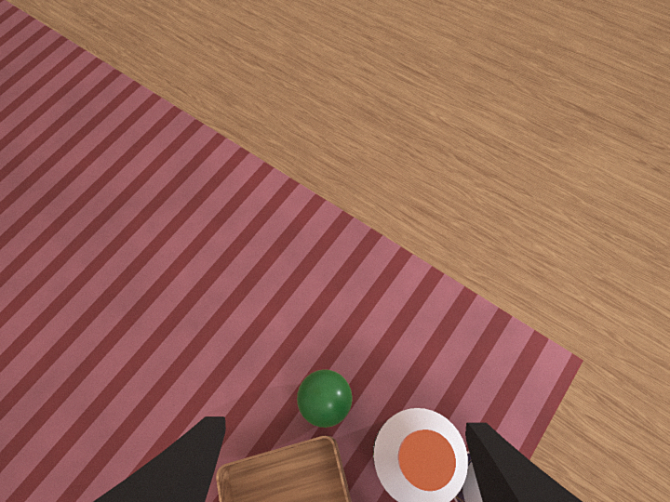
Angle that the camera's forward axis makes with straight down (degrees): 23
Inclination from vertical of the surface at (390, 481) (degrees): 33
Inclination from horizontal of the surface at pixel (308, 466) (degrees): 0
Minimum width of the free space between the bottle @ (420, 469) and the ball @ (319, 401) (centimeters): 2.6
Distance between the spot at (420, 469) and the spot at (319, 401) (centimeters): 10.6
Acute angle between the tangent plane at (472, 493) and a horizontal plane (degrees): 62
